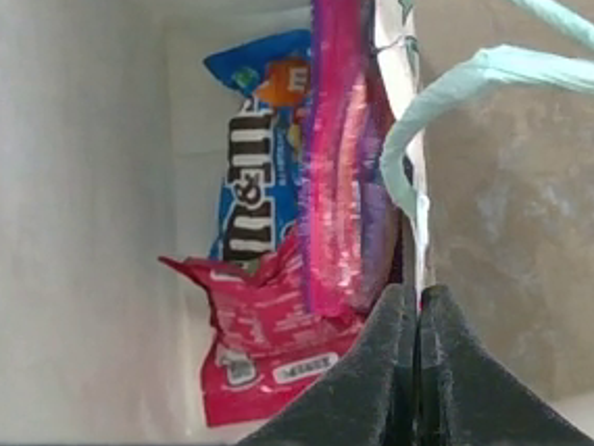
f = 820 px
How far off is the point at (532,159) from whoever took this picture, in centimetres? Roughly 40.8 cm.
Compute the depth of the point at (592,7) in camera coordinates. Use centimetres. Roughly 41.6 cm.
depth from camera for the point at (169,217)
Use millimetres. Roughly 389 mm.
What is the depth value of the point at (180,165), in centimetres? Roughly 40.1 cm.
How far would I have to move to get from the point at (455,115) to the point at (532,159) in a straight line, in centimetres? Roughly 4.6 cm.
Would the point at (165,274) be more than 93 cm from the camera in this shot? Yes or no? No.
